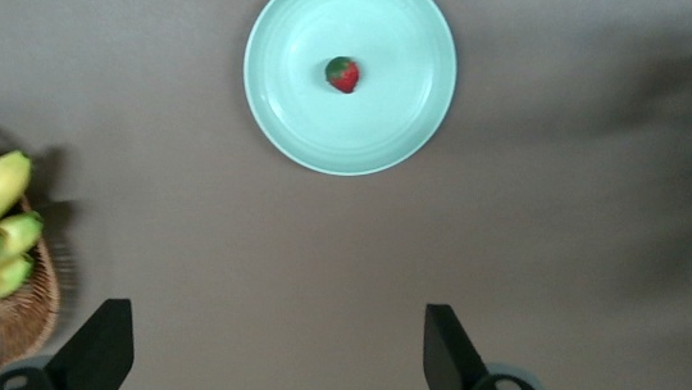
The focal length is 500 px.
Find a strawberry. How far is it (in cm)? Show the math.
Position in the image: (341, 71)
Edges: (328, 63), (357, 82)
Span in the image = sqrt((357 - 328)^2 + (82 - 63)^2) = 35 px
Actual span: about 3.2 cm
Depth = focal length * actual span / span in the image = 500 * 3.2 / 35 = 45.7 cm
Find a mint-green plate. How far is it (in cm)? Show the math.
Position in the image: (359, 10)
Edges: (244, 69), (455, 69)
Span in the image = 455 - 244 = 211 px
Actual span: about 20.0 cm
Depth = focal length * actual span / span in the image = 500 * 20.0 / 211 = 47.4 cm
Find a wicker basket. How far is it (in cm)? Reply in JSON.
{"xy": [12, 327], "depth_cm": 53.9}
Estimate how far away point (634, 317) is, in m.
0.554
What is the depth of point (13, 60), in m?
0.489
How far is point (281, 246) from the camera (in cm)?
53.4
